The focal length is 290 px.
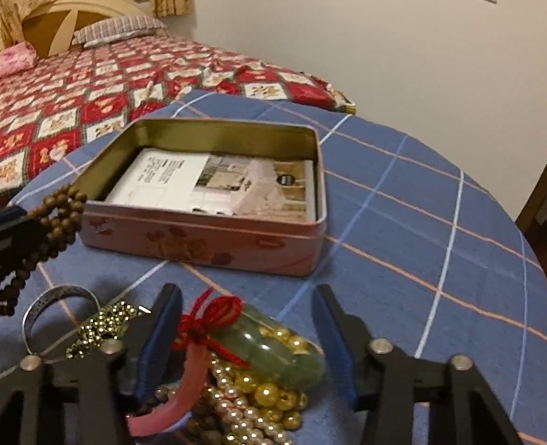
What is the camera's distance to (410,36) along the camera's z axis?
101.3 centimetres

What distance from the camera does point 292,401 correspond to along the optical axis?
113 mm

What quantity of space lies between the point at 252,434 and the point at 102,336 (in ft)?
0.318

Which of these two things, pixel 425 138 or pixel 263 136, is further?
pixel 425 138

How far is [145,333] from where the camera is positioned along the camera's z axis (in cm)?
7.9

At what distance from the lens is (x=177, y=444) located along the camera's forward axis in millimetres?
110

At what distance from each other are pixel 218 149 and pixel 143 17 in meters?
1.844

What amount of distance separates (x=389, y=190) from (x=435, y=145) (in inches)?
45.27

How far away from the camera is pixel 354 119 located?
39.6 cm

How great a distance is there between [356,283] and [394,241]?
0.199ft

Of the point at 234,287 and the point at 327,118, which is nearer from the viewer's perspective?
the point at 234,287

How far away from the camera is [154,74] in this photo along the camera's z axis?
20.12 inches

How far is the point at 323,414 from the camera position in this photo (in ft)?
0.425

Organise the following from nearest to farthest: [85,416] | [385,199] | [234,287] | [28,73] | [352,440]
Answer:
[85,416], [352,440], [234,287], [385,199], [28,73]

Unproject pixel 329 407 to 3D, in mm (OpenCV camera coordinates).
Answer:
(33, 100, 133)

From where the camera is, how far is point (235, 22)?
2038 millimetres

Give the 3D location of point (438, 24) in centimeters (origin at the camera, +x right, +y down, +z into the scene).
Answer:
(73.8, -82.8, 86.7)

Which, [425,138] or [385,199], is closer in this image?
[385,199]

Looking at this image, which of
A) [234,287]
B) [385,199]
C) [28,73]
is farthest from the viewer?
[28,73]

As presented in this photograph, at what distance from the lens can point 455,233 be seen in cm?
23.8

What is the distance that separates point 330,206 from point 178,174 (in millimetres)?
154

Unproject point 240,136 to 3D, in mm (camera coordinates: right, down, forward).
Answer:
(-34, -90, 291)

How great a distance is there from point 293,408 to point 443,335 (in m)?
0.117
